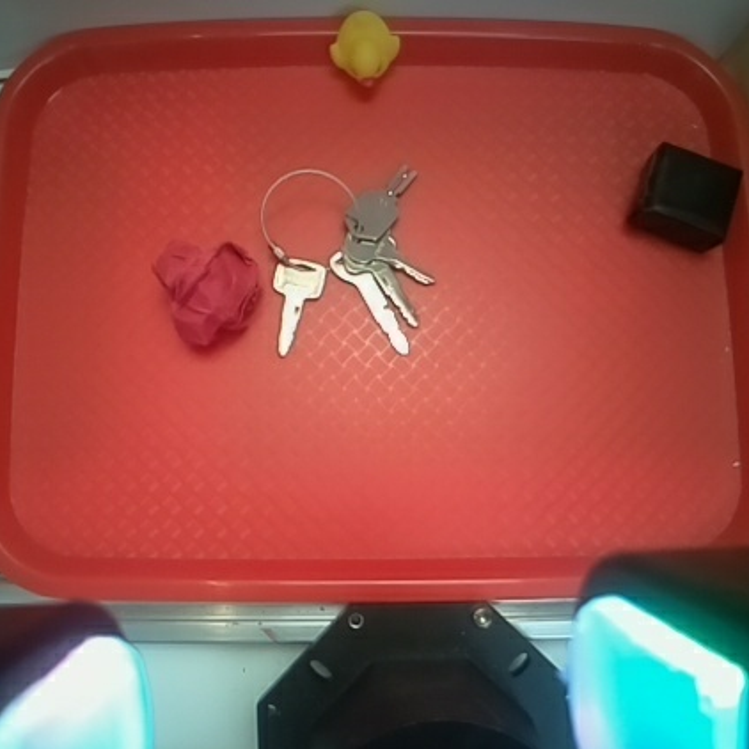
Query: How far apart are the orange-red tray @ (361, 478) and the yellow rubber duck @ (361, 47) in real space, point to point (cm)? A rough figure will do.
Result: 22 cm
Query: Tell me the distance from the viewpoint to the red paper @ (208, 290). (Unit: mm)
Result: 268 mm
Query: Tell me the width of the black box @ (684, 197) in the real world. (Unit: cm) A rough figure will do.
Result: 5 cm
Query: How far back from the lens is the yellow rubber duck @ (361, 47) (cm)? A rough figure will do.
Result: 29 cm
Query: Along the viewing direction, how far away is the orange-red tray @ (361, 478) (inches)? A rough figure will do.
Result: 11 in
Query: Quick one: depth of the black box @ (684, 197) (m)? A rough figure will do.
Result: 0.29 m
